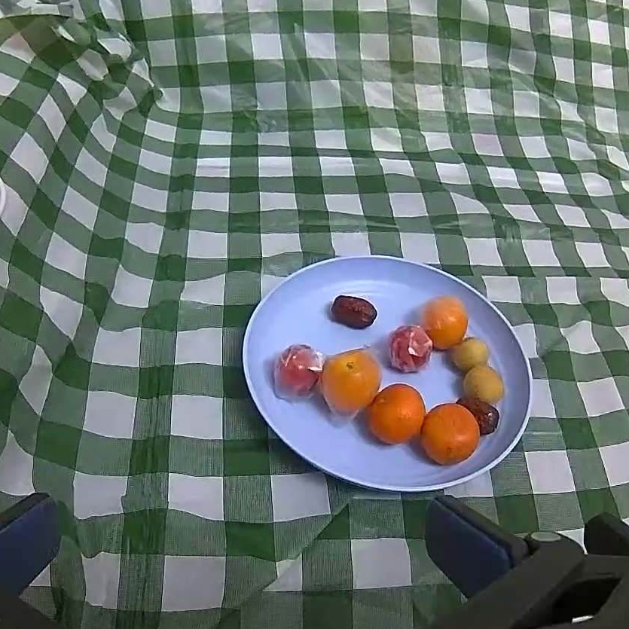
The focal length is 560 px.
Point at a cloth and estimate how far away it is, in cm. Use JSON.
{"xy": [574, 87], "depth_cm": 54.2}
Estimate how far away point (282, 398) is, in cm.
36.6
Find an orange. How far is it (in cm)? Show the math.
Pixel: (395, 413)
Edges: (378, 439), (414, 389)
Size in pixels = sqrt((414 - 378)^2 + (439 - 389)^2) = 62 px
True size ≈ 3.8 cm
Distance from the camera = focal length * true size / size in pixels = 560 * 3.8 / 62 = 34.3 cm
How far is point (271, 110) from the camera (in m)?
0.58
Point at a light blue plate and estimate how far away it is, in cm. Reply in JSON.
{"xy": [294, 314], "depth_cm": 40.7}
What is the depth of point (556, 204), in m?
0.51
